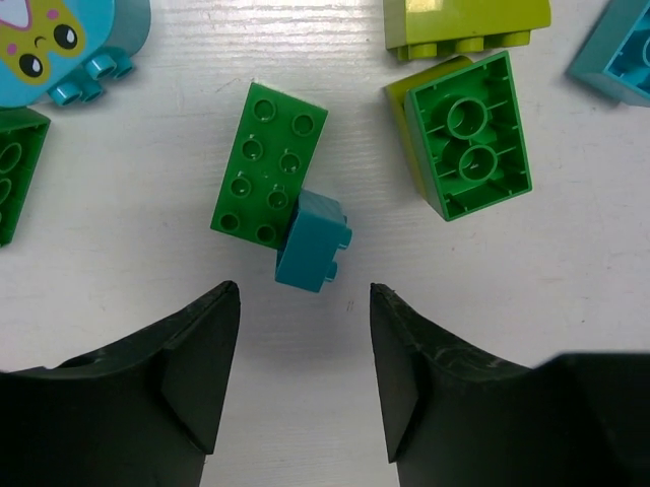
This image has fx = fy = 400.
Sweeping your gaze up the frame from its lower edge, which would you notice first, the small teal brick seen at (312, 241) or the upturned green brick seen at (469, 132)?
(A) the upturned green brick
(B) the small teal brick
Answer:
B
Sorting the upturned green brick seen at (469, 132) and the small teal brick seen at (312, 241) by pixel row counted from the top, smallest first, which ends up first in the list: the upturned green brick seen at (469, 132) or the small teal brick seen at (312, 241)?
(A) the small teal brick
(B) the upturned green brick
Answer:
B
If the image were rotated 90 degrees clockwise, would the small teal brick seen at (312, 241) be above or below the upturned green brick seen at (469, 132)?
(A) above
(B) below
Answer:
A
